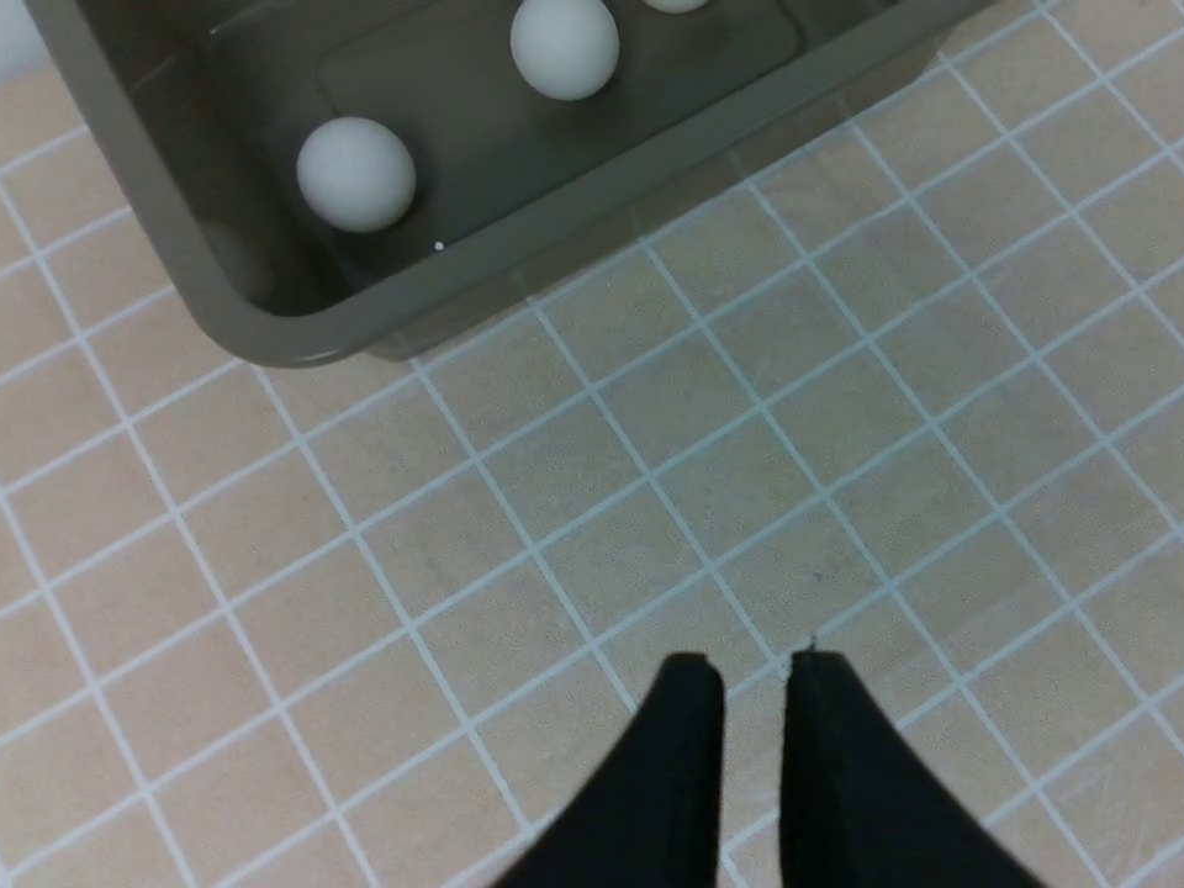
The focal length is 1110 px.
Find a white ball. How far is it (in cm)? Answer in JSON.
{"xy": [354, 162], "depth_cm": 38.9}
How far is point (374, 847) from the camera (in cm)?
35.4
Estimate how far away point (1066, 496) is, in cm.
39.5
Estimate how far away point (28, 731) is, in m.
0.363
